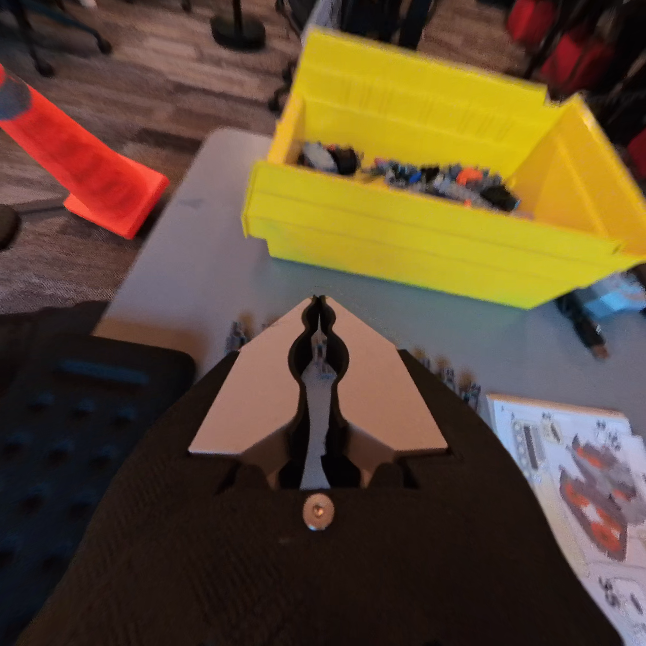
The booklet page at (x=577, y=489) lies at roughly 20 centimetres from the camera.
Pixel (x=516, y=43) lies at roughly 281 centimetres from the camera.
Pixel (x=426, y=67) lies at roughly 27 centimetres from the camera.
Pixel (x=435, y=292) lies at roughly 27 centimetres from the camera.
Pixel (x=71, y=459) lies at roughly 15 centimetres from the camera.
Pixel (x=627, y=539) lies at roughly 18 centimetres from the camera.
